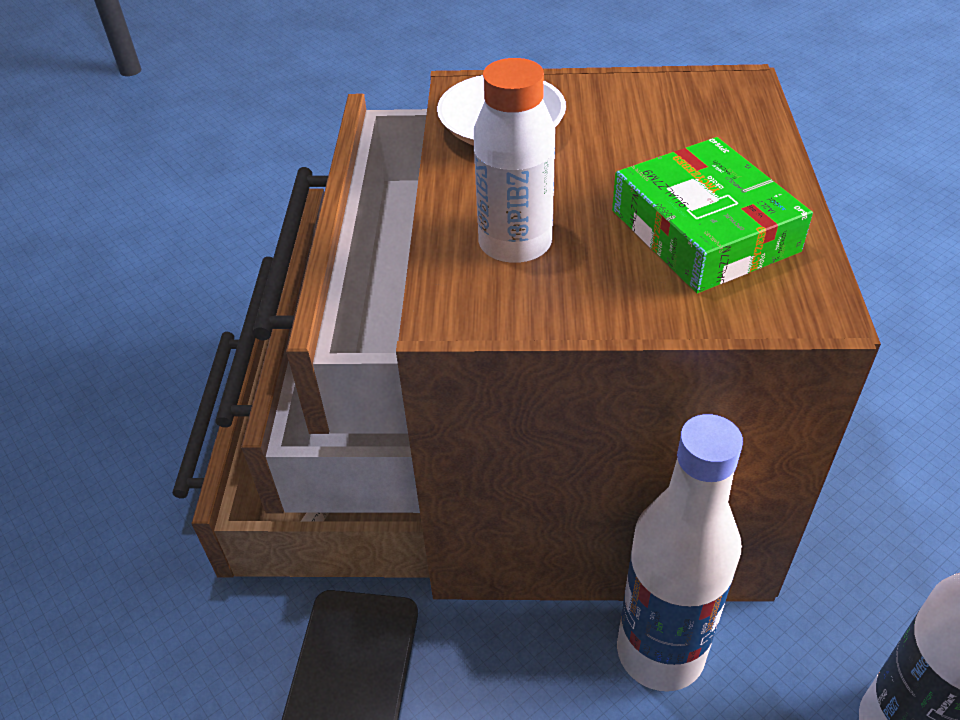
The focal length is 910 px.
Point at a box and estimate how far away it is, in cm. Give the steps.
Location: (710, 213)
Endpoints: (657, 157), (766, 264)
Apparent span = √((766 − 657)² + (264 − 157)²) = 153 px
Physical span ≈ 8.9 cm
Depth = focal length × physical span ÷ apparent span = 910 × 8.9 ÷ 153 = 52.9 cm
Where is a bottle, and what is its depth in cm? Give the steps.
Location: (514, 162)
Endpoints: (514, 58), (514, 262)
Apparent span = 262 − 58 = 204 px
Physical span ≈ 11.0 cm
Depth = focal length × physical span ÷ apparent span = 910 × 11.0 ÷ 204 = 49.1 cm
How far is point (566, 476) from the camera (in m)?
0.538
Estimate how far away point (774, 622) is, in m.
0.629
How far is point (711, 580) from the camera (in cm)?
49.8
